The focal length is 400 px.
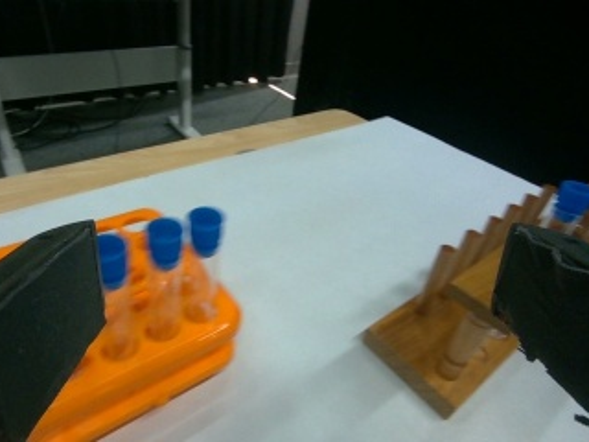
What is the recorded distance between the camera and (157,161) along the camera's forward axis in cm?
47.3

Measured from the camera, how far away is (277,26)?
96.62 inches

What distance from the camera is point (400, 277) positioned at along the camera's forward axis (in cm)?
34.0

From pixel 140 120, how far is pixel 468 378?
199.4cm

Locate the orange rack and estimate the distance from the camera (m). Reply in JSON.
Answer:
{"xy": [146, 378], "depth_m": 0.191}

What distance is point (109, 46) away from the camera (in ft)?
6.03

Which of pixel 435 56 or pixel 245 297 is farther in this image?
pixel 435 56

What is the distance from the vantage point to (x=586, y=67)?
34.03 inches

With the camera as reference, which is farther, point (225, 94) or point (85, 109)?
point (225, 94)

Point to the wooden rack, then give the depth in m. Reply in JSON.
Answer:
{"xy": [431, 360], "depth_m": 0.257}

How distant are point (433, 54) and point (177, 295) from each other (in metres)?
1.19

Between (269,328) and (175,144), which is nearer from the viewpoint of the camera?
(269,328)

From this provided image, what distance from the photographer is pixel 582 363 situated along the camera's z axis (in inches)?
2.76

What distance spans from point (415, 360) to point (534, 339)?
18.8cm

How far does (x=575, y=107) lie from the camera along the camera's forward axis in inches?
35.33

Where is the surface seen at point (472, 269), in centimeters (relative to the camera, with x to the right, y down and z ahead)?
(9.4, 2.6, 22.3)

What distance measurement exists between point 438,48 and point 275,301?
1091mm

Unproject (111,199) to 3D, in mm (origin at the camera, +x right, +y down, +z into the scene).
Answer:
(-173, -20, 364)

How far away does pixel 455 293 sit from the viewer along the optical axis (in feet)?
0.69
